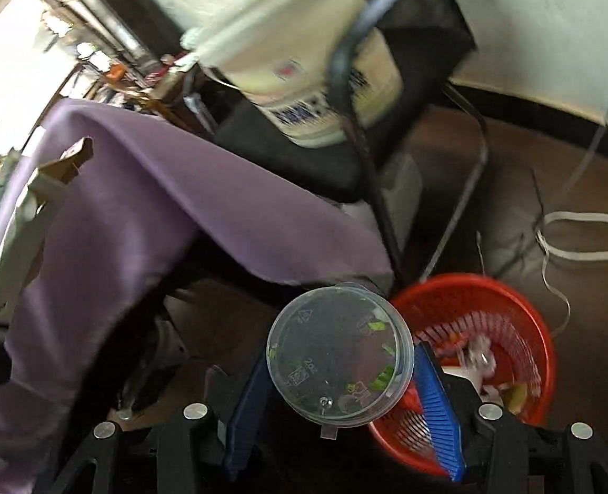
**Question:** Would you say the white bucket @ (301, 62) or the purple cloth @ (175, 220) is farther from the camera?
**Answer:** white bucket

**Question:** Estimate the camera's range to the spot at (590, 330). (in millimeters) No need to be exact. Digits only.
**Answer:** 468

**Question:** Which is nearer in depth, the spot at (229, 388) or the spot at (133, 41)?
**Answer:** spot at (229, 388)

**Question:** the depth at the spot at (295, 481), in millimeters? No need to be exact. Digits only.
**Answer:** 690

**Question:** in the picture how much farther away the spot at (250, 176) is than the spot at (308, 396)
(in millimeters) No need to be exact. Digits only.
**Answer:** 141

